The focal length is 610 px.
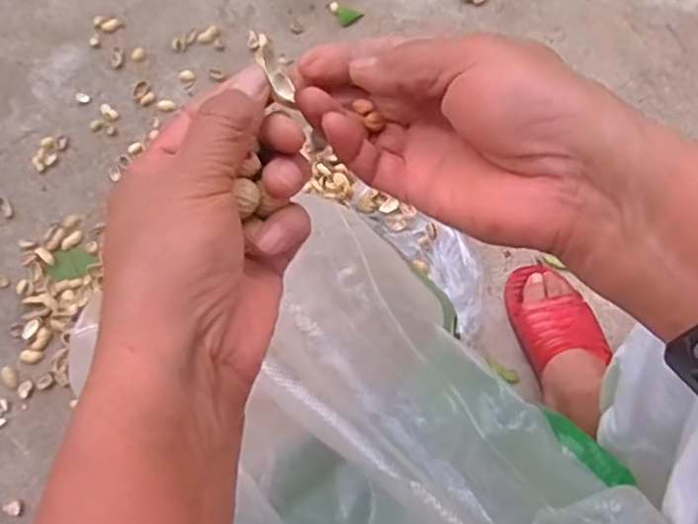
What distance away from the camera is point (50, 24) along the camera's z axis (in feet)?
3.003

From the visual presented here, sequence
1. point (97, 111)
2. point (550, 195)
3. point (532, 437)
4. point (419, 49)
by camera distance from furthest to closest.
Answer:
point (97, 111), point (532, 437), point (419, 49), point (550, 195)

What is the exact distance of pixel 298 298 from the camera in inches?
19.64

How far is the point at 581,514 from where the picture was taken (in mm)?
341

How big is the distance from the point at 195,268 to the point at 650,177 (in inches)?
6.16

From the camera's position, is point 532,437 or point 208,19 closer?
point 532,437

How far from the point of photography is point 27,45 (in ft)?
2.962

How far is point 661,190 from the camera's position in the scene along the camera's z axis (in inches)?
8.09

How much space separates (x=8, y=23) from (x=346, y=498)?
877mm

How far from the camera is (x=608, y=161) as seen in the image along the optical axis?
0.684 feet

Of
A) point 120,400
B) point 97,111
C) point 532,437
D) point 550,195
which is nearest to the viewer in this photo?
point 120,400

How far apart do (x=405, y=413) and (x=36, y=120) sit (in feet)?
2.363

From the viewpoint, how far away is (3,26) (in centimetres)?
91.5

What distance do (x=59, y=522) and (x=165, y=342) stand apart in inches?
2.41

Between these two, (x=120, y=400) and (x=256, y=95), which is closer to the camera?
(x=120, y=400)

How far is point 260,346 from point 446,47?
136 mm

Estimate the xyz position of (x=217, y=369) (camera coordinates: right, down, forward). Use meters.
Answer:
(-0.046, 0.037, 0.211)

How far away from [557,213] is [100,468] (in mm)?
174

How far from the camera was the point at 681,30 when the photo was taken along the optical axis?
2.932 ft

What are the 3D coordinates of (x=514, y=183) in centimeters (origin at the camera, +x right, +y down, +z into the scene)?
(6.2, -2.9, 22.8)

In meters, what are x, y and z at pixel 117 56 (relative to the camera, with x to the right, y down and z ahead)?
(-0.337, -0.298, 0.888)

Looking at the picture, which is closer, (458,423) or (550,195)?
(550,195)

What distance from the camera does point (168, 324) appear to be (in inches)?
7.84
